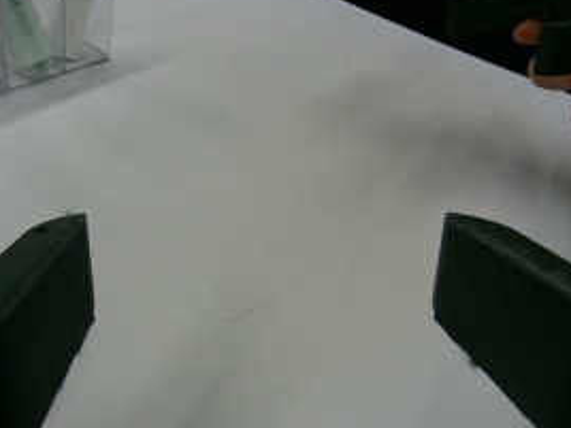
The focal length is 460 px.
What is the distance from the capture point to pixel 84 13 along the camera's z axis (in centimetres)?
27.1

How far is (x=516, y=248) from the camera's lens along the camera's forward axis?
8.6cm

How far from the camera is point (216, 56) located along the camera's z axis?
0.364 m

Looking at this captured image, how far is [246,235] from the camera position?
8.96 inches

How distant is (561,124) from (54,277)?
48.6 centimetres

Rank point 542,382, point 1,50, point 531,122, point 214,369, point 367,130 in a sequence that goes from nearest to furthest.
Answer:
1. point 542,382
2. point 214,369
3. point 1,50
4. point 367,130
5. point 531,122

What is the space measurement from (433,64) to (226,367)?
40.9cm

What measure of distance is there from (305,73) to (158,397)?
0.298 metres

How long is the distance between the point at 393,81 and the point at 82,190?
0.992ft

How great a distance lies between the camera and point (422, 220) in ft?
0.921

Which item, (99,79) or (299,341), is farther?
(99,79)

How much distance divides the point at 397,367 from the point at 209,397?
81 mm

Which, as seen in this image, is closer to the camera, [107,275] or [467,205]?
[107,275]

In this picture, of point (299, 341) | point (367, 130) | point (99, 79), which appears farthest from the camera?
point (367, 130)

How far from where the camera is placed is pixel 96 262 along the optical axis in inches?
7.41

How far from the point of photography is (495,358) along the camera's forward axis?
0.285 feet

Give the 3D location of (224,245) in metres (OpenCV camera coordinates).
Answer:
(-0.029, 0.015, 0.218)

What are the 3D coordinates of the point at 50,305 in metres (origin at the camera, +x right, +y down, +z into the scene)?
(-0.039, 0.015, 0.072)

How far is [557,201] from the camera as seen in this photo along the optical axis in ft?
1.130

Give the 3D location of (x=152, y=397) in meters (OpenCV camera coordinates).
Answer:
(-0.046, 0.064, 0.156)

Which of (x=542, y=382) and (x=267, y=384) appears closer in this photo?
(x=542, y=382)

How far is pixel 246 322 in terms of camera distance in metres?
0.191

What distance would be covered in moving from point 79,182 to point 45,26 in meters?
0.107
